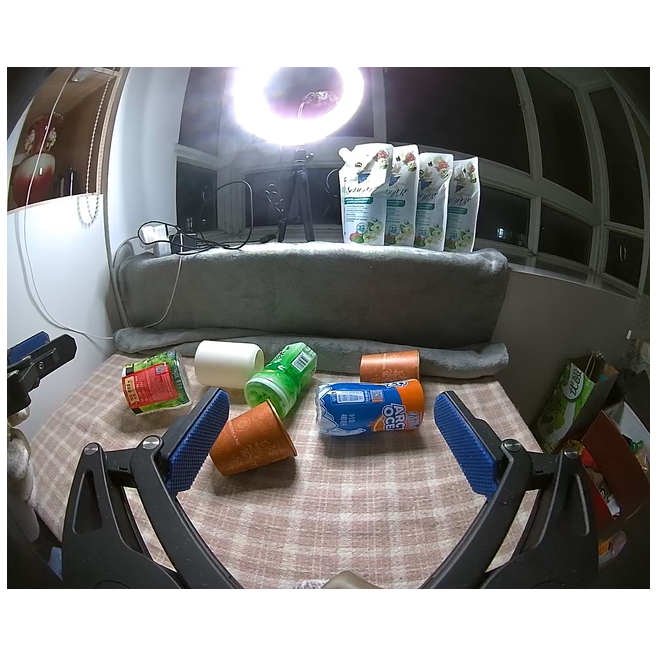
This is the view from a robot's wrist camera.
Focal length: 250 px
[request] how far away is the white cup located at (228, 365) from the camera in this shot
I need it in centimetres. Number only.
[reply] 33.2
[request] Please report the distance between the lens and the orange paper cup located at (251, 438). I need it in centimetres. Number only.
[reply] 21.4
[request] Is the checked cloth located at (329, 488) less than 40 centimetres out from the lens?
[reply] yes
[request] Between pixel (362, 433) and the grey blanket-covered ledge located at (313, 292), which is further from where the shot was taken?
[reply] grey blanket-covered ledge located at (313, 292)
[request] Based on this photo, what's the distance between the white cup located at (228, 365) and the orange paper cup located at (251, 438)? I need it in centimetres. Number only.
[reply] 14.6
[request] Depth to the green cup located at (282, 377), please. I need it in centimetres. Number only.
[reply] 30.2
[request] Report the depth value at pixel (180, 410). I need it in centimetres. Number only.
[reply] 30.3
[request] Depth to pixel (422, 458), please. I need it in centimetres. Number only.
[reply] 24.3
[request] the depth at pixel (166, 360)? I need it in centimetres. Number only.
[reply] 28.2
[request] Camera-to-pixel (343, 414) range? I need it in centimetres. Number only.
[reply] 25.5
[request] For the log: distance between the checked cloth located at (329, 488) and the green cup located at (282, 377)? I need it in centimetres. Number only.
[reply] 14.7
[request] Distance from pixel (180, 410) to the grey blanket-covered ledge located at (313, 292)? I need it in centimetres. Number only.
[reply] 28.6
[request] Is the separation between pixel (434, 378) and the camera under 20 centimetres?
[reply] no
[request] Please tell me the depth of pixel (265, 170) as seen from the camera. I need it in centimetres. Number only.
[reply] 100.1
